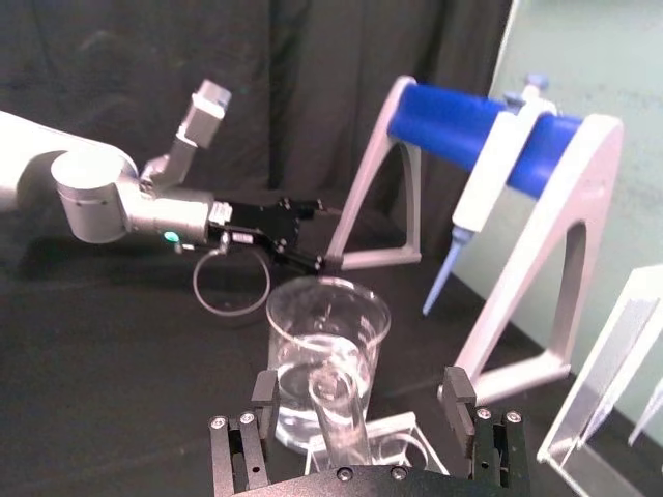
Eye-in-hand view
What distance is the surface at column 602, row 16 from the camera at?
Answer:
68.2 centimeters.
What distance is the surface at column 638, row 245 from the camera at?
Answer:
67.2 centimeters.
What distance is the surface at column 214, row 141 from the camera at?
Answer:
82.6 centimeters.
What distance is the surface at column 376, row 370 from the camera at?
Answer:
45.1 centimeters.
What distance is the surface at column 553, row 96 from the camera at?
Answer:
78.2 centimeters.
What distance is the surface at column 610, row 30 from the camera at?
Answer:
67.3 centimeters.
